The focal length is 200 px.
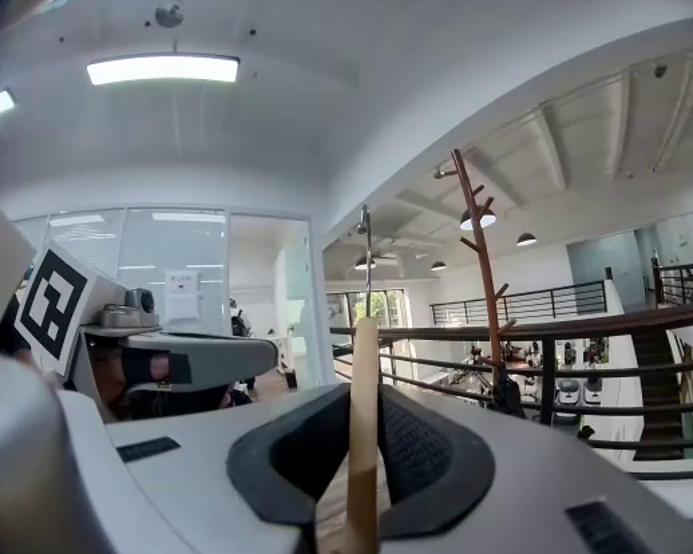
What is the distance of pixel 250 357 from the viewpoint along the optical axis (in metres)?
0.132

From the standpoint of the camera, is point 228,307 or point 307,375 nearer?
point 228,307

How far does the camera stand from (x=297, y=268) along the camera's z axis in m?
3.261

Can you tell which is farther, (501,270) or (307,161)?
(501,270)

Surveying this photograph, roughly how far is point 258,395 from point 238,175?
3826mm

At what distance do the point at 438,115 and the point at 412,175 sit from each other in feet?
1.935

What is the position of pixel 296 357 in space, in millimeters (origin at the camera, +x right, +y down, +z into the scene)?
(-906, 1424, 3408)

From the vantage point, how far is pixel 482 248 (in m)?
0.656

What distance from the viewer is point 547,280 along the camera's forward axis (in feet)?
16.791

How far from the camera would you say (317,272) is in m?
2.897

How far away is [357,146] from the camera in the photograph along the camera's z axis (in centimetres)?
230.7

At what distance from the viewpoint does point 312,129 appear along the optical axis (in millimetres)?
3076

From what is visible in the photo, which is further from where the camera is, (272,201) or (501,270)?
(501,270)

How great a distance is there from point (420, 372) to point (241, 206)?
9.297m

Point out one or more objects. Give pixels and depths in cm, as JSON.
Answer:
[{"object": "paper sheet", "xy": [183, 296], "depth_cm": 211.7}]

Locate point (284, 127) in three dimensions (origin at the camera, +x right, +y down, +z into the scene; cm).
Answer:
(-107.7, -250.1, 296.2)

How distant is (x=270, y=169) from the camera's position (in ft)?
9.487

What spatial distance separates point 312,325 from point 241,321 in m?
2.089
